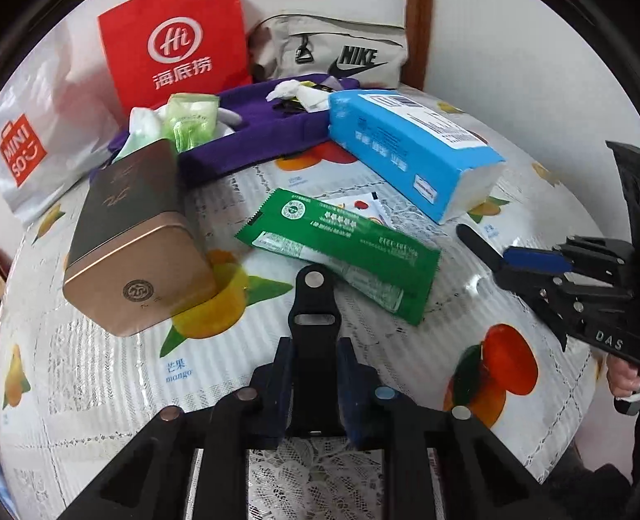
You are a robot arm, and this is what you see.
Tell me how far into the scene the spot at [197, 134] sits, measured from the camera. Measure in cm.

20.1

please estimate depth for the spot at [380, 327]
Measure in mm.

131

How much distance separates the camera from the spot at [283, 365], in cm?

9.0

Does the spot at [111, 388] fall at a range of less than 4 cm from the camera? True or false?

false

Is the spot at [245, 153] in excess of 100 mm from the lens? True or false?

true

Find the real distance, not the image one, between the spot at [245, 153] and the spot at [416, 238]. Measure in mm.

163

